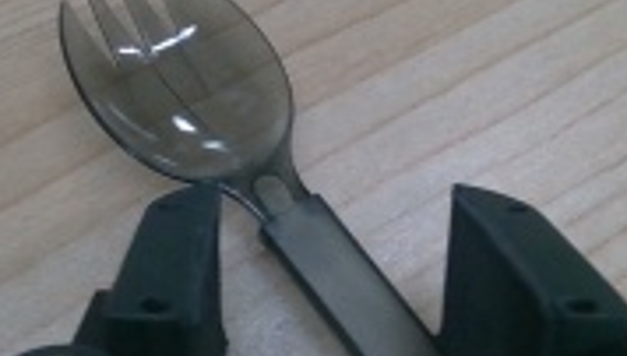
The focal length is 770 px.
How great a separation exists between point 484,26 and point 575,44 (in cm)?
1.7

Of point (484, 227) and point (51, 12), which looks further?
point (51, 12)

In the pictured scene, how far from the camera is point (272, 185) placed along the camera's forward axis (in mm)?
122

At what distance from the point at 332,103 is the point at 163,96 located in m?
0.03

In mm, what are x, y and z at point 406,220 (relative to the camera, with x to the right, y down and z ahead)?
(15, 7, 124)

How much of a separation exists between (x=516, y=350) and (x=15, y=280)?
0.07 m

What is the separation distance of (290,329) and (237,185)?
2.3cm

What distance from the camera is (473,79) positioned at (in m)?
0.14

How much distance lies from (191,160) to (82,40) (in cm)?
3.4

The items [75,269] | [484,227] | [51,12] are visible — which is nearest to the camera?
[484,227]

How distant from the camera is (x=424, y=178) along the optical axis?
128mm

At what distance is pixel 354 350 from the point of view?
11.2 cm

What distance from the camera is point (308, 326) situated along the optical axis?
114 mm

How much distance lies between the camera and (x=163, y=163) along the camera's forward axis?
0.12 meters

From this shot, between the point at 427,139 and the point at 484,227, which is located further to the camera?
the point at 427,139

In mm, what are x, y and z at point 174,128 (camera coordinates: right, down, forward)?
(-22, -8, 118)

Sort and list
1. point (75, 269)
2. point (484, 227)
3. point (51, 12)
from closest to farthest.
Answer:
point (484, 227), point (75, 269), point (51, 12)

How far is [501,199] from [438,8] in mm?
61

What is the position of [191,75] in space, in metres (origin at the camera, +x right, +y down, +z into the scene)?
(-0.018, -0.015, 0.114)

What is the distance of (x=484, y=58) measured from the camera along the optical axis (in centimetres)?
14.0

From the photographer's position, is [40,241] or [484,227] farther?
[40,241]

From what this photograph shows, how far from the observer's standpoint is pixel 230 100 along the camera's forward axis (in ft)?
0.39

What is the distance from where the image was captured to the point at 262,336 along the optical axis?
0.369ft
